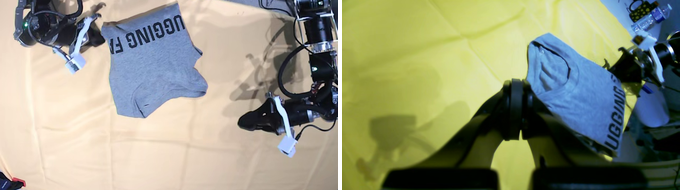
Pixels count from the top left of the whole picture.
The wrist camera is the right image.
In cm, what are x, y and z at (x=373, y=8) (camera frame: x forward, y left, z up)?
(22.8, 22.9, 14.4)

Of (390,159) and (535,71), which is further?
(535,71)

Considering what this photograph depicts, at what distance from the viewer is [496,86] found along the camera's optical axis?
0.888ft

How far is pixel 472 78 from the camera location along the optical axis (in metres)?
0.258

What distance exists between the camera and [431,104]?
0.713ft

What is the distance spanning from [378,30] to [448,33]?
10.3 cm

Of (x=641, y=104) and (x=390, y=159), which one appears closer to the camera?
(x=390, y=159)

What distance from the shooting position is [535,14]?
0.387 metres

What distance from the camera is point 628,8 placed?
0.710m

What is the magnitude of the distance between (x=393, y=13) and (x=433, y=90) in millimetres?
153

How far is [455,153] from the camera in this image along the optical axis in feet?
0.182

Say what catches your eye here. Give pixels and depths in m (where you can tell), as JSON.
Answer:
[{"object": "dotted black mug", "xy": [640, 10], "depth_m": 0.672}, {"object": "water bottle", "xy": [651, 18]}, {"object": "collar", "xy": [573, 73], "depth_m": 0.354}]

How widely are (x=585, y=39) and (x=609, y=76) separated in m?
0.134

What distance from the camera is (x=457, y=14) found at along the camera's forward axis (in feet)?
0.948

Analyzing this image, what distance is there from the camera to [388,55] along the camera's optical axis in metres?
0.216

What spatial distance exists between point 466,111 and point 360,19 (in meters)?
0.217

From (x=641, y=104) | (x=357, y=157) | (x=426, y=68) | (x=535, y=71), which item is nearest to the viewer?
(x=357, y=157)

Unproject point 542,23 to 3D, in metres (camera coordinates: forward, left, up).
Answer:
(0.387, -0.077, 0.199)
